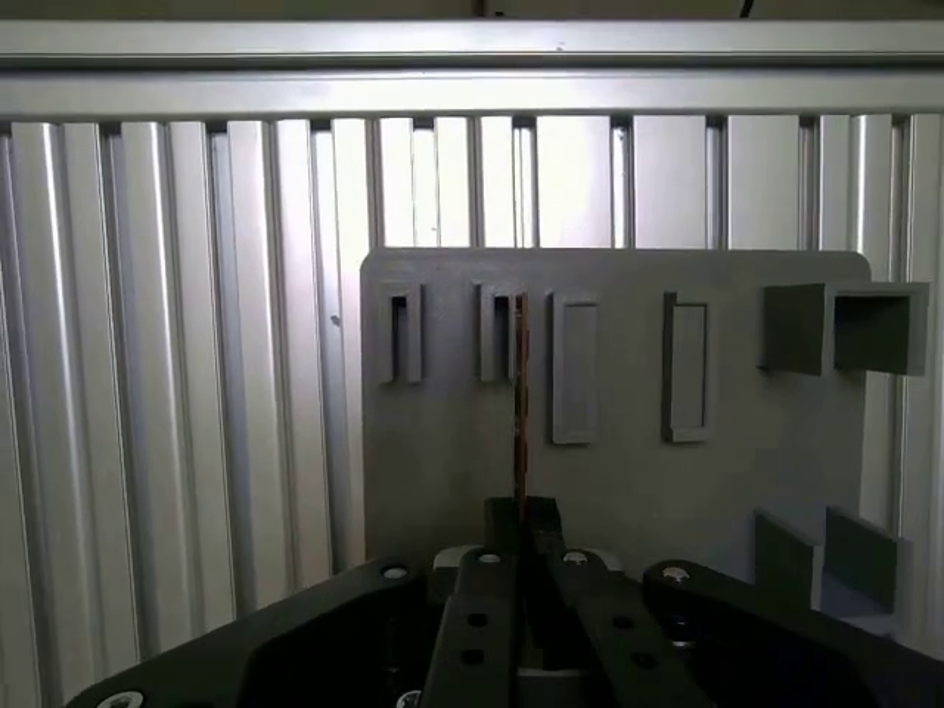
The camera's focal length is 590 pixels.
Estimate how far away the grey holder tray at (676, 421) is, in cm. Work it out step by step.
Actual span ≈ 20.4 cm
Opposite edges: (364, 411), (861, 416)
Span in pixels = √((861 - 364)² + (416 - 411)²) = 497 px
Distance from the camera = focal length · actual span / span in pixels = 590 · 20.4 / 497 = 24.2 cm
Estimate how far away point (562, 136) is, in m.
0.232
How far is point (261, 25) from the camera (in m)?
0.220
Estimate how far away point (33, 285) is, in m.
0.223
